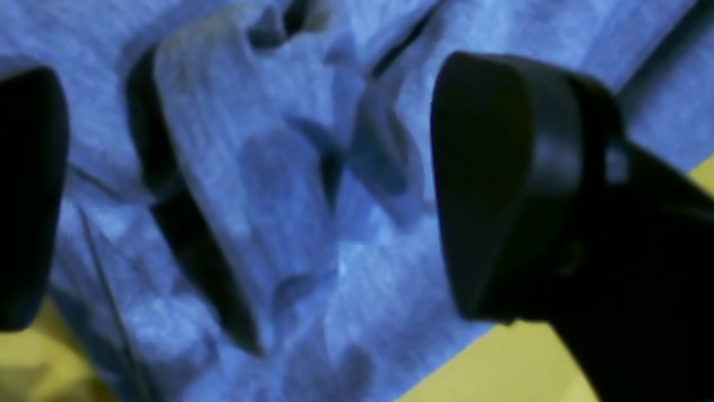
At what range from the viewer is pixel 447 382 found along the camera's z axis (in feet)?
0.703

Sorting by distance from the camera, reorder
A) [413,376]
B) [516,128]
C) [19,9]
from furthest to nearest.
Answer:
[413,376], [19,9], [516,128]

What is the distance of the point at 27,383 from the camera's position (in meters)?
0.150

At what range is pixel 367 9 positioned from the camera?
163 mm

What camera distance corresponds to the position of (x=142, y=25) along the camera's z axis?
0.441 feet

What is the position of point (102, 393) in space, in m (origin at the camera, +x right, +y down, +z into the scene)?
(-0.068, 0.052, 0.160)

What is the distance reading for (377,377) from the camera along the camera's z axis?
189 millimetres

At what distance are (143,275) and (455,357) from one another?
11.1 cm

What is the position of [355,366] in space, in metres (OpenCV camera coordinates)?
(-0.001, 0.048, 0.187)

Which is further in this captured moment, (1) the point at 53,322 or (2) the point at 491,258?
(1) the point at 53,322

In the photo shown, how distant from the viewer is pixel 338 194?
0.522ft

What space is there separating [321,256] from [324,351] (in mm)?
38

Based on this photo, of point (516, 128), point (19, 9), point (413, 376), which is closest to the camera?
point (516, 128)

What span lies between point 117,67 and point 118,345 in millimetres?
71

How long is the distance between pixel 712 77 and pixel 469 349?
0.134 m

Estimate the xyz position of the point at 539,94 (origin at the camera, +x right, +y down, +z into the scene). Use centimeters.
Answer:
(2.1, -1.3, 7.6)

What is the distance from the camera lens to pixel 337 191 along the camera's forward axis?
15.9 cm

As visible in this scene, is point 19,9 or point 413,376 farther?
point 413,376

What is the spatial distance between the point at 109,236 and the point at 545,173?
0.348 ft

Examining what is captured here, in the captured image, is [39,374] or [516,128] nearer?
[516,128]

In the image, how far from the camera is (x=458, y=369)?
21.5cm

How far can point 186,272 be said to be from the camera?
6.01 inches

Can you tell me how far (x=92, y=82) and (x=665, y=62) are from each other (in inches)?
7.92
